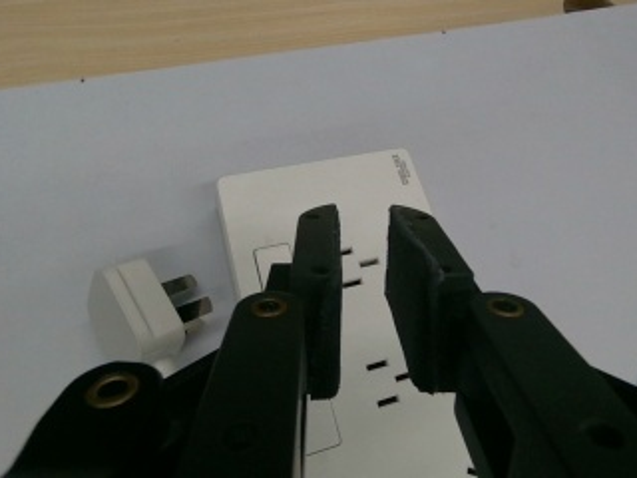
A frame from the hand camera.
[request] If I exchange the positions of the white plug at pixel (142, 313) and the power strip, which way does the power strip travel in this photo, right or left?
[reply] Left
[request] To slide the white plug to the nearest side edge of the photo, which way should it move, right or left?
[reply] Left
